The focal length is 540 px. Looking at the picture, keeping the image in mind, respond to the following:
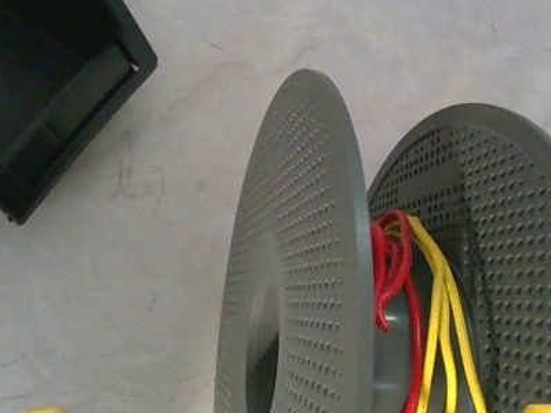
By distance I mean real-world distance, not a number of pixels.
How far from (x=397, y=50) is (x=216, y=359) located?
258 millimetres

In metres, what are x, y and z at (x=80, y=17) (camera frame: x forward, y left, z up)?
(0.300, 0.106, 0.102)

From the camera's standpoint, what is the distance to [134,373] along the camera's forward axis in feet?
0.90

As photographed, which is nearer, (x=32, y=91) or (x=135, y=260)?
(x=135, y=260)

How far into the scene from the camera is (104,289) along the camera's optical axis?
286 millimetres

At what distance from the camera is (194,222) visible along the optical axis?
1.023 feet

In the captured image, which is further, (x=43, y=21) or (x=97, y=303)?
(x=43, y=21)

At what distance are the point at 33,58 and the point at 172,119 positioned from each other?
0.09 metres

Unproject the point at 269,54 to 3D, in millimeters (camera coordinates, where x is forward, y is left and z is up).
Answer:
(369, 4, 102)

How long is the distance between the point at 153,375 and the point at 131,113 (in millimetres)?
153

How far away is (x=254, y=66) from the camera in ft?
1.19

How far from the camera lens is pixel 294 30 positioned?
382 mm

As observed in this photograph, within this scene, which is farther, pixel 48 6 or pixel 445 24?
pixel 445 24

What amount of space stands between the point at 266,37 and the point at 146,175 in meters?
0.13

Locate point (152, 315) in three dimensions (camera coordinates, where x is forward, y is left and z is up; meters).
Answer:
(0.287, 0.065, -0.058)

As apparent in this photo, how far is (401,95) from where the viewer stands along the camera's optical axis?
384 mm

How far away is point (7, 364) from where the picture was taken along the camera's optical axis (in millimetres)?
262

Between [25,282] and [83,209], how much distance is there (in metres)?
0.05

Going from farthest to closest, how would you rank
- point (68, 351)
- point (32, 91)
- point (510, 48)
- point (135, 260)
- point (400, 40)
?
point (510, 48)
point (400, 40)
point (32, 91)
point (135, 260)
point (68, 351)

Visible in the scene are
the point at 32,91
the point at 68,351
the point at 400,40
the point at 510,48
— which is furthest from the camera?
the point at 510,48

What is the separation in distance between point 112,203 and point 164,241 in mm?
36

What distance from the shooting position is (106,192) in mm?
306

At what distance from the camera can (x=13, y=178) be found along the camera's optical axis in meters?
0.26
